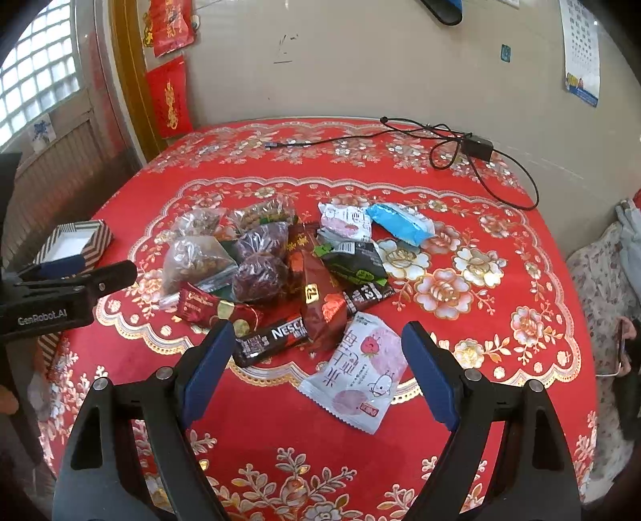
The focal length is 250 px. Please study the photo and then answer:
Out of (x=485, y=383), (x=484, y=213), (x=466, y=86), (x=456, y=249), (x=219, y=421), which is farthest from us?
(x=466, y=86)

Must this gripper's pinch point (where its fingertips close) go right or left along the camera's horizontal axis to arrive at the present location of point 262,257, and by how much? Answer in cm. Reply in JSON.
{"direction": "left", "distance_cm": 4.5}

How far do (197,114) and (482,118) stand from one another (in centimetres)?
80.8

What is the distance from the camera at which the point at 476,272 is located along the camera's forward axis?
0.725 feet

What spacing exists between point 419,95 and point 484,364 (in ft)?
1.932

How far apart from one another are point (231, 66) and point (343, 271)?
64.8cm

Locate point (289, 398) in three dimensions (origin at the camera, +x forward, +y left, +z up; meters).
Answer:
(0.161, 0.021, -0.100)

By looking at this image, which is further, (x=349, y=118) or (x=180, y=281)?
(x=349, y=118)

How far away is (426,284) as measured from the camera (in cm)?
21.8

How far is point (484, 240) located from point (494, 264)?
0.039m

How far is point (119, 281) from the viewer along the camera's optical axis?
12.6 centimetres

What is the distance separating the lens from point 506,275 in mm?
215

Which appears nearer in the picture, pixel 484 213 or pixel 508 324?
pixel 508 324

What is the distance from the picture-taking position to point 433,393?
7.3cm

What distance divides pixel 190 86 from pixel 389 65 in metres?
0.552

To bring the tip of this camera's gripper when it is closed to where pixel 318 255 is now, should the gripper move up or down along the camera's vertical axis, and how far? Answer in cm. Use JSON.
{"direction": "up", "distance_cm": 4.1}

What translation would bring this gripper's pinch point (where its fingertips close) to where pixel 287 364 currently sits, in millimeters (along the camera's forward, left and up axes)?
(49, 24, -43)

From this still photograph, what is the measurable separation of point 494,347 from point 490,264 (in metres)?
0.100

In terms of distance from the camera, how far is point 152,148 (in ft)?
2.059

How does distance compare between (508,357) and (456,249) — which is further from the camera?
(456,249)

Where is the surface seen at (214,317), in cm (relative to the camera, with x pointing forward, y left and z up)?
(19.1, 8.7, -4.6)

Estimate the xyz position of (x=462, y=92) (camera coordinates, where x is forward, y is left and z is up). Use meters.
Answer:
(0.421, -0.358, 0.418)

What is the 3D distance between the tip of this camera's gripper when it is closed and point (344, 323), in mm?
50

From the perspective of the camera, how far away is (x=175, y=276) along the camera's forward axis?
0.671ft

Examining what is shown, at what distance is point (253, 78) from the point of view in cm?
50.1

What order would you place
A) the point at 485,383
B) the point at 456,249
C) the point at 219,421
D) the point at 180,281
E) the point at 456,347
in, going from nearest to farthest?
the point at 485,383, the point at 219,421, the point at 456,347, the point at 180,281, the point at 456,249

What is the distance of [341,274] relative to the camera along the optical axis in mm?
197
